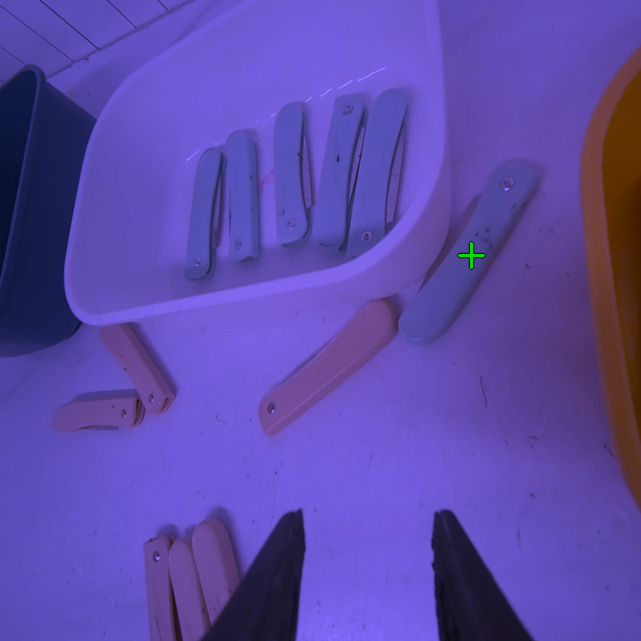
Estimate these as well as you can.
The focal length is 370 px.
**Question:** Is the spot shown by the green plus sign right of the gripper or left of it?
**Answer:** right

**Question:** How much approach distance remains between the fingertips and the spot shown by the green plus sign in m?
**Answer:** 0.114

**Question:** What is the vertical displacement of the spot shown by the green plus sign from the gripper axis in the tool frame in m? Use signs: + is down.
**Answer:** -0.034

